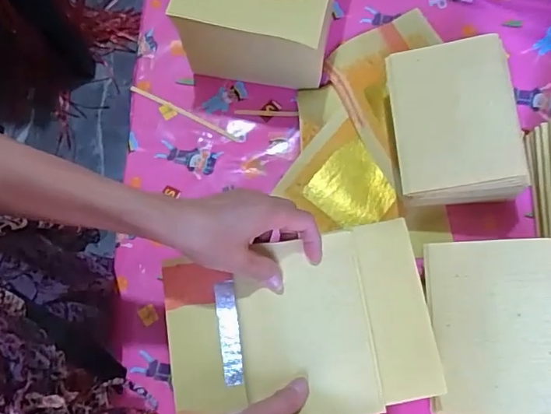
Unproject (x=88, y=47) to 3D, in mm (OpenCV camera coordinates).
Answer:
(-559, -475, 1479)

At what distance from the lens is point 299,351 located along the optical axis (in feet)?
1.42

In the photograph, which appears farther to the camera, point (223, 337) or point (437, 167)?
point (437, 167)

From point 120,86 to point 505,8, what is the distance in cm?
113.2

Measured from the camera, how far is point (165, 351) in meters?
0.54

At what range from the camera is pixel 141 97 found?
24.77 inches

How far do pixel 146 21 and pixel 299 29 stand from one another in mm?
262

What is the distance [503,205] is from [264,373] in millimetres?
337

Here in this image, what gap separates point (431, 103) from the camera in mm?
522

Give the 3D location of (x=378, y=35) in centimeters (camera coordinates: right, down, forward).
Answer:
(13.0, -21.7, 62.6)

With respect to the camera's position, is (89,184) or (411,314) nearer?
(89,184)

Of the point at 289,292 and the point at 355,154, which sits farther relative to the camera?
the point at 355,154

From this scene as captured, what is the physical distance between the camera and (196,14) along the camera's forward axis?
1.658 ft

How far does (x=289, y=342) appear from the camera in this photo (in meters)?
0.44

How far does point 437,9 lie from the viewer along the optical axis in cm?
63.9

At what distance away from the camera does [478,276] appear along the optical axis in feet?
1.54

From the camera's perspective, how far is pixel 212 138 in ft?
1.99

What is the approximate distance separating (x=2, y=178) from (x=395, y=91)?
395 millimetres

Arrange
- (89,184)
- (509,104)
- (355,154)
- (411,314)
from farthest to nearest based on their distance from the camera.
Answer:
1. (355,154)
2. (509,104)
3. (411,314)
4. (89,184)

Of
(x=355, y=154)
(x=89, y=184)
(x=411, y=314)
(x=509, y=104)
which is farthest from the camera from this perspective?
(x=355, y=154)

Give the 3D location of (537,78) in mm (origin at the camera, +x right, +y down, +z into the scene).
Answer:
(320, -156, 605)

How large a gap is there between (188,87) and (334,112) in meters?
0.19

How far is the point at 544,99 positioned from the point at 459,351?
1.106 feet
